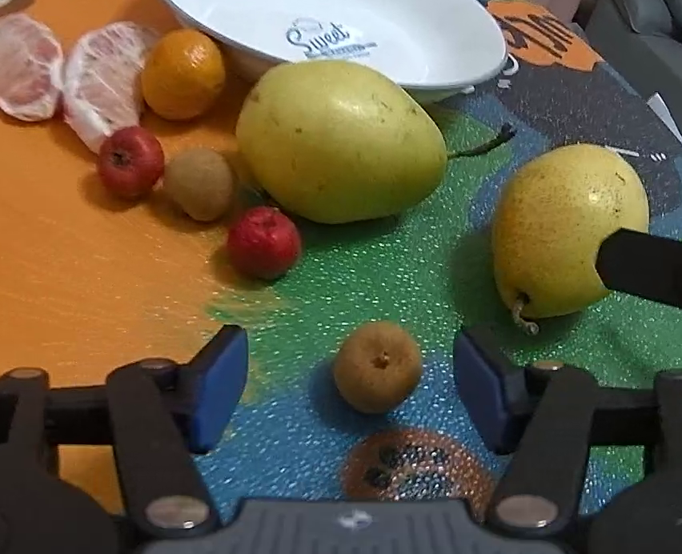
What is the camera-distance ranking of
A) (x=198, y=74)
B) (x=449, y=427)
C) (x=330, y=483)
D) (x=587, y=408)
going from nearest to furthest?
(x=587, y=408), (x=330, y=483), (x=449, y=427), (x=198, y=74)

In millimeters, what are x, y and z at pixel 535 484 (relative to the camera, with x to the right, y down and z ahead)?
(24, 27, 69)

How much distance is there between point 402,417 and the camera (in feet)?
0.616

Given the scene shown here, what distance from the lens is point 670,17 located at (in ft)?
5.503

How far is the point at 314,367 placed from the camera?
0.192 m

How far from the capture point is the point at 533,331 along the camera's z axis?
0.224 metres

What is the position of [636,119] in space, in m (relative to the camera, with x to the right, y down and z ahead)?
(0.219, -0.111, 0.391)

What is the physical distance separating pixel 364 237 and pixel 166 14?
0.197 meters

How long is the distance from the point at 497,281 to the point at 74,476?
15.8 cm

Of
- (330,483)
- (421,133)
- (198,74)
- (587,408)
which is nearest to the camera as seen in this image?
(587,408)

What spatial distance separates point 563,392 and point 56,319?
0.497 ft

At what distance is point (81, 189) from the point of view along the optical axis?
0.700 ft

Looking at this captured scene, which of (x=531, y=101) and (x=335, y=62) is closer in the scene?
(x=335, y=62)

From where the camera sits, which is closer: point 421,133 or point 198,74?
point 421,133

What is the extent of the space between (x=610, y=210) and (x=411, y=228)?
8.3 centimetres

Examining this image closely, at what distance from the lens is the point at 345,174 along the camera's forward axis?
0.667ft

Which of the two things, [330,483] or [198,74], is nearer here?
[330,483]

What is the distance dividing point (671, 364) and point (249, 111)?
20.6 centimetres

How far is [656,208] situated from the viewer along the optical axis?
1.034 feet

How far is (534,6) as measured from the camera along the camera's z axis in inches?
19.89

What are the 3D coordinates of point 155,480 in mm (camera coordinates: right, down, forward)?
(-23, 26, 70)

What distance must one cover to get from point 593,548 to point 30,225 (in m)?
0.203

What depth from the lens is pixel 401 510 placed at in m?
0.065
